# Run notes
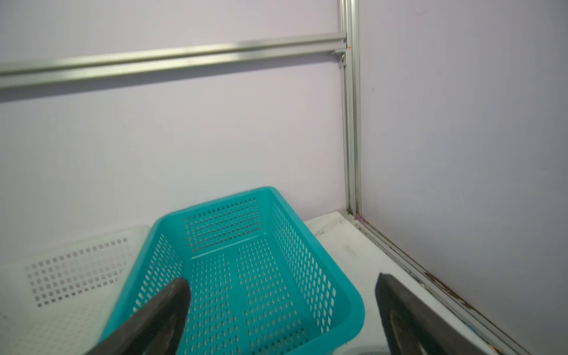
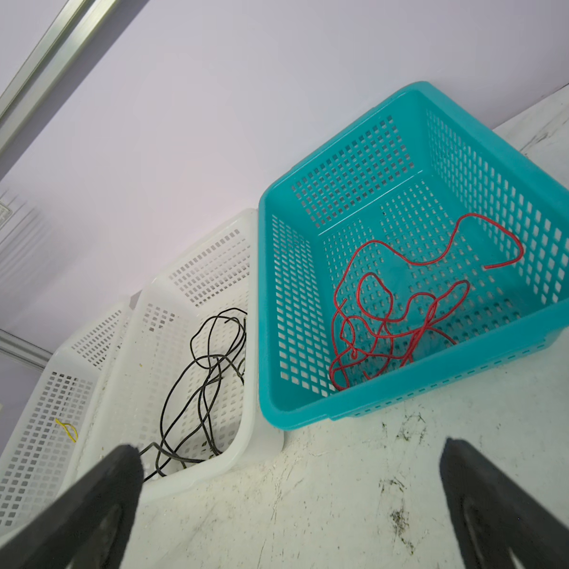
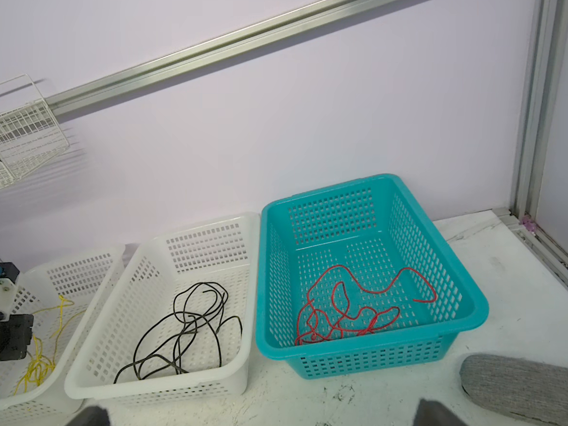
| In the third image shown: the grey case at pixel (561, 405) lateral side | right |
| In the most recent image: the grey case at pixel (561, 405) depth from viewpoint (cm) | 32 |
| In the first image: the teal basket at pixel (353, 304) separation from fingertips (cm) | 15 |
